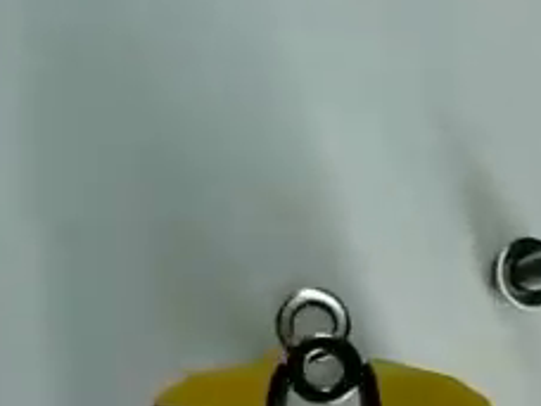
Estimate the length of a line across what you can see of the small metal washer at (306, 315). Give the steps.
Physical size ≈ 1.8 cm
Opposite edges: (277, 321), (344, 309)
Apparent size = √((344 − 277)² + (321 − 309)²) = 68 px
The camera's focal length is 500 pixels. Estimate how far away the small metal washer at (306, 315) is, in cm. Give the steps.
Depth = focal length × physical size ÷ apparent size = 500 × 1.8 ÷ 68 = 13.2 cm
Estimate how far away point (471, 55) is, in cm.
15.1
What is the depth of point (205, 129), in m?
0.142
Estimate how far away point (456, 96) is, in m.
0.146
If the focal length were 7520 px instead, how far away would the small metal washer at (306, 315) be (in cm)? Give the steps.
Depth = focal length × physical size ÷ apparent size = 7520 × 1.8 ÷ 68 = 199.1 cm
